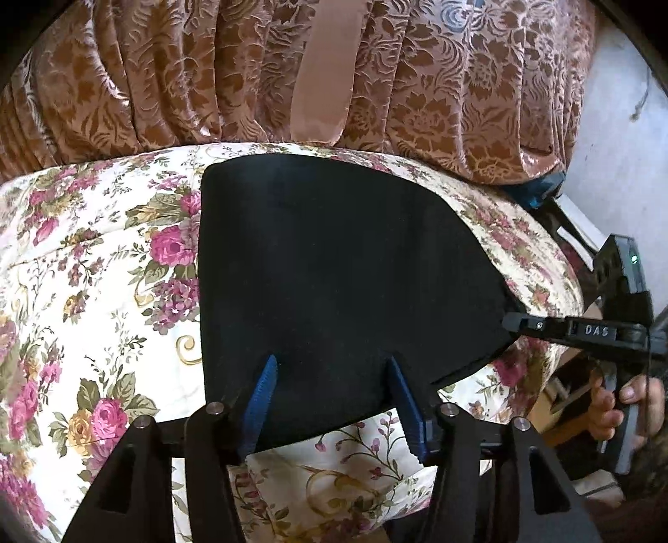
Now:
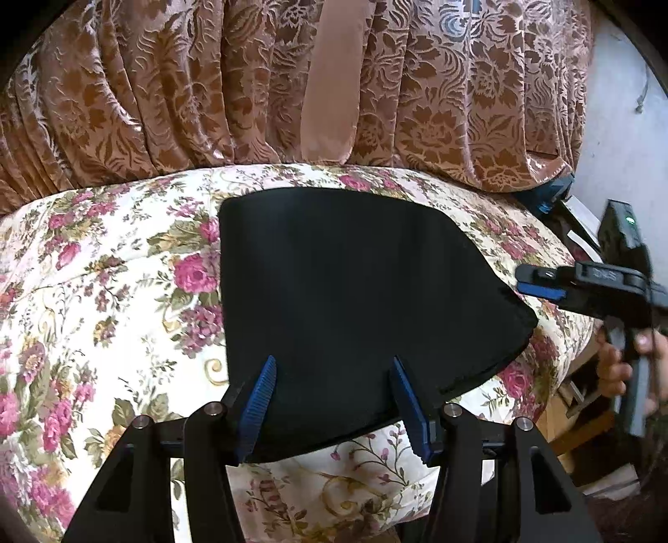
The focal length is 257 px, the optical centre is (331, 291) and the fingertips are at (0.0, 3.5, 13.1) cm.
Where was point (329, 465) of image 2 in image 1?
[314, 457]
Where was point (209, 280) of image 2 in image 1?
[187, 252]
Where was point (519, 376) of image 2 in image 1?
[513, 365]
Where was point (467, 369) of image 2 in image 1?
[460, 362]
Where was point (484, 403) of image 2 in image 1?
[478, 391]
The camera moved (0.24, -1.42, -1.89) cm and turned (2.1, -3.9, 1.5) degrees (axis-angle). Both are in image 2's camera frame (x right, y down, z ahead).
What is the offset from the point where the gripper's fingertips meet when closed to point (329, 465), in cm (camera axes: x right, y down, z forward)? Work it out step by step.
In image 1: (314, 457)
Lens distortion: too large to triangulate
Depth by eye ≈ 14.8 cm
Right of the camera ≈ -0.2 cm
Down from the camera ≈ 12.0 cm
Offset = (right, down, depth) − fingertips = (-0.2, 12.0, 14.8) − (0.0, 3.5, 13.1) = (-0.2, 8.5, 1.7) cm
Between the fingers? no
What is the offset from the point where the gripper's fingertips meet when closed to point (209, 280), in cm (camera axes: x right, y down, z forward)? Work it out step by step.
In image 1: (187, 252)
Lens distortion: too large to triangulate
Depth by eye ≈ 24.8 cm
Right of the camera ≈ -12.8 cm
Down from the camera ≈ -1.2 cm
Offset = (right, down, depth) − fingertips = (-12.8, -1.2, 24.8) − (0.0, 3.5, 13.1) = (-12.8, -4.7, 11.7) cm
Between the fingers? no
